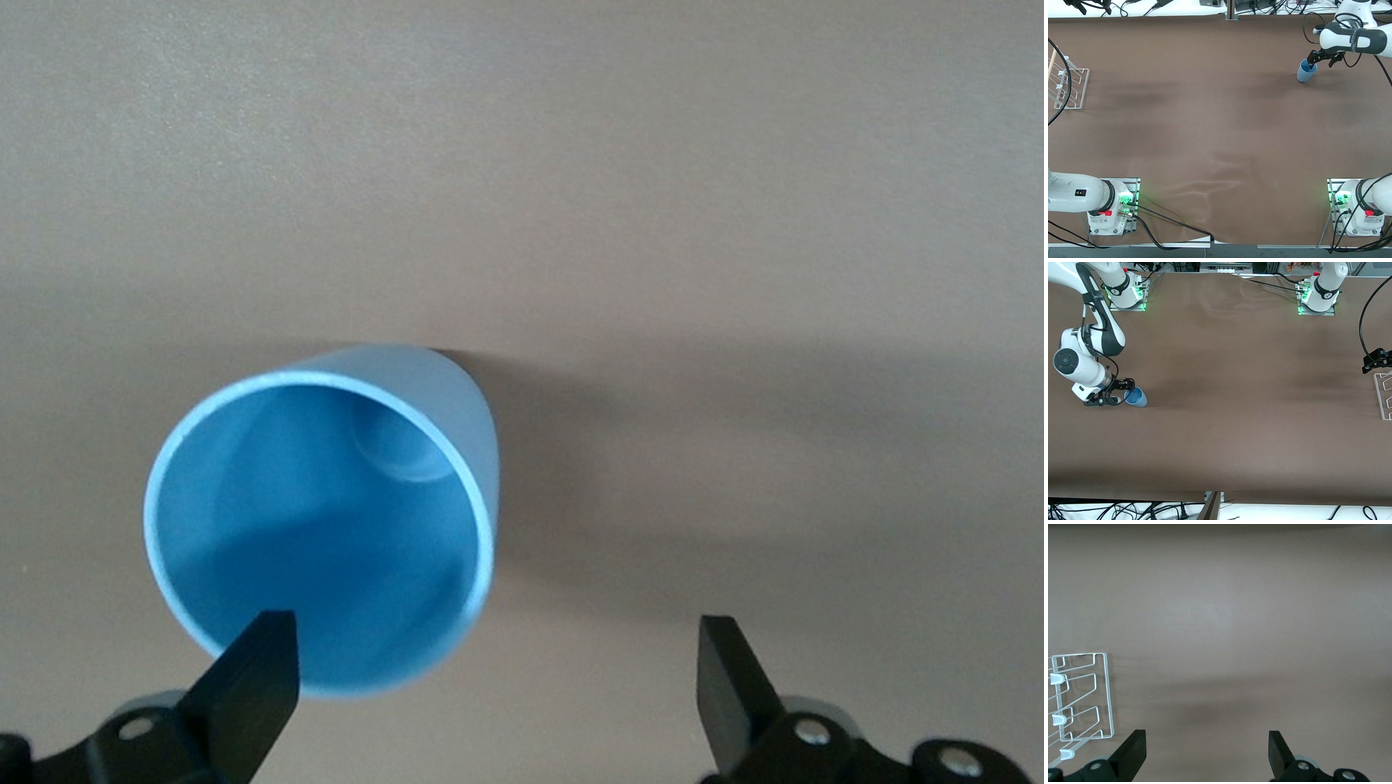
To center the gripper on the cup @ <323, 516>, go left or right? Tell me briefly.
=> My answer: left.
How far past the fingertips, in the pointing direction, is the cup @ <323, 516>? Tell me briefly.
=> Estimated 6.0 centimeters.
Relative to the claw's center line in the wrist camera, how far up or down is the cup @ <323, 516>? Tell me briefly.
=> Target offset 0.9 centimeters up.
